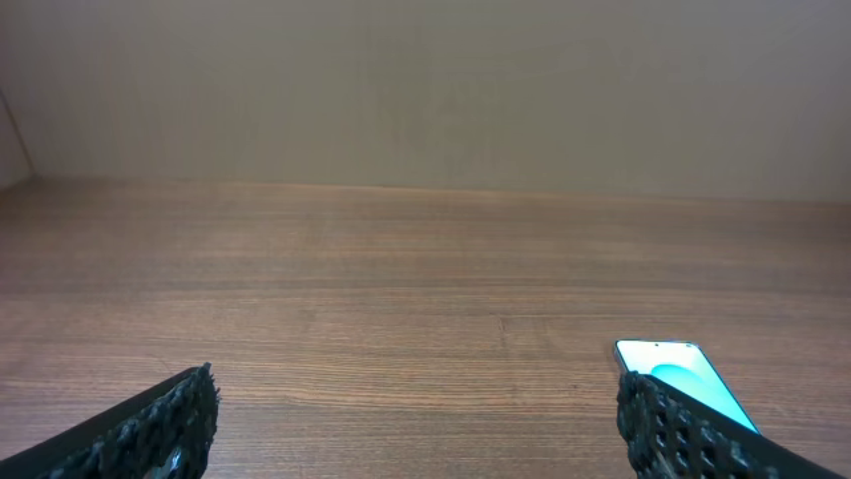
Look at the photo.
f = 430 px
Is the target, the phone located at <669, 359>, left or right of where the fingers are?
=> Right.
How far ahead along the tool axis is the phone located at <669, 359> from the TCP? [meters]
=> 0.192 m.
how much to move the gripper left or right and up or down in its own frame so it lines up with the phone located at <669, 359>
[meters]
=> Right 0.192 m and down 0.161 m.
